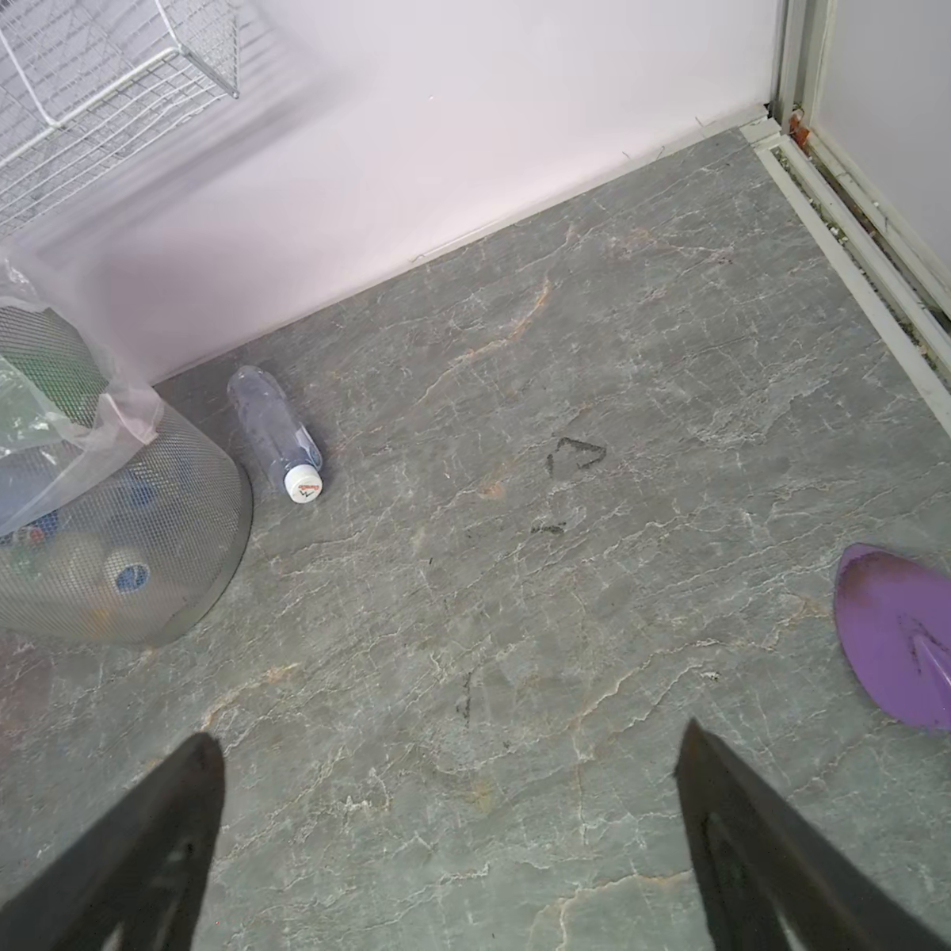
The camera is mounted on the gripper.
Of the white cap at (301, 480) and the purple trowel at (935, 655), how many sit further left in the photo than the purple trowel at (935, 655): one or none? one
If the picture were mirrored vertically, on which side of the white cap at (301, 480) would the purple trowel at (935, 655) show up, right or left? right
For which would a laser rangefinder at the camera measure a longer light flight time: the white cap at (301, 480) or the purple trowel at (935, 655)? the white cap
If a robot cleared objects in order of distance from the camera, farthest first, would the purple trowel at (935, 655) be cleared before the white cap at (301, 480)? no
